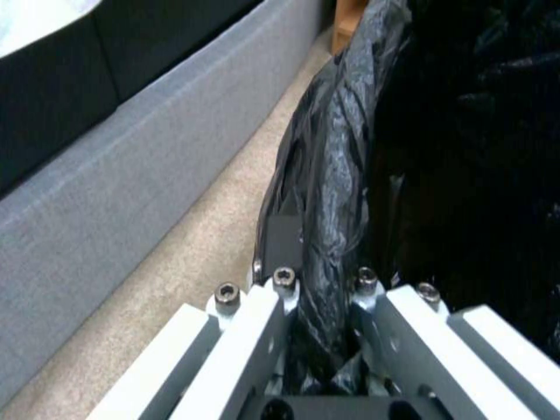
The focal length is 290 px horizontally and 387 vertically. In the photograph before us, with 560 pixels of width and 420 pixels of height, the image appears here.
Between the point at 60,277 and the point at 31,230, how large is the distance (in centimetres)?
6.4

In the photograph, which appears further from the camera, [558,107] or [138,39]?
[138,39]

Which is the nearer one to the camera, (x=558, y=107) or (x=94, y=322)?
(x=558, y=107)

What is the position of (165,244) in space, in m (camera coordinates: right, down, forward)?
(-0.198, 0.046, 0.496)

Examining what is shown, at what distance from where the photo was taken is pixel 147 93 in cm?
41.8

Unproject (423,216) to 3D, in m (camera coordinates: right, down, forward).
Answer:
(0.113, 0.004, 0.221)

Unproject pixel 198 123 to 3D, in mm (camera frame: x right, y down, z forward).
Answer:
(-138, -112, 489)

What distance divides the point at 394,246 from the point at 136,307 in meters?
0.383

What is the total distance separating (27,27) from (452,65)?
310 millimetres

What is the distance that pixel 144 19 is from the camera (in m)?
0.387

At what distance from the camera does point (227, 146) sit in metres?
0.584

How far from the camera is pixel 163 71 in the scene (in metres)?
0.441

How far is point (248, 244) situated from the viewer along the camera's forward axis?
1.653 feet

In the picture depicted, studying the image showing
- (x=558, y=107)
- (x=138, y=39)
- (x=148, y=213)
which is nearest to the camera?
(x=558, y=107)

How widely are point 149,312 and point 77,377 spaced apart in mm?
103

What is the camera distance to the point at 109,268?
1.360 ft

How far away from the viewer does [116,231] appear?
0.406m

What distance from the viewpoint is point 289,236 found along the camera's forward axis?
0.107 metres

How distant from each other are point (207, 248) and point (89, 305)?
18.1 centimetres

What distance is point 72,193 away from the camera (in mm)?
336

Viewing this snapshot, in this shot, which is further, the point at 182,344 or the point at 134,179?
the point at 134,179

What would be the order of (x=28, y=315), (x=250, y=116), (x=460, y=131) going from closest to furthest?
(x=460, y=131) < (x=28, y=315) < (x=250, y=116)

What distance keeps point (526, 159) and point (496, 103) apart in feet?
0.118
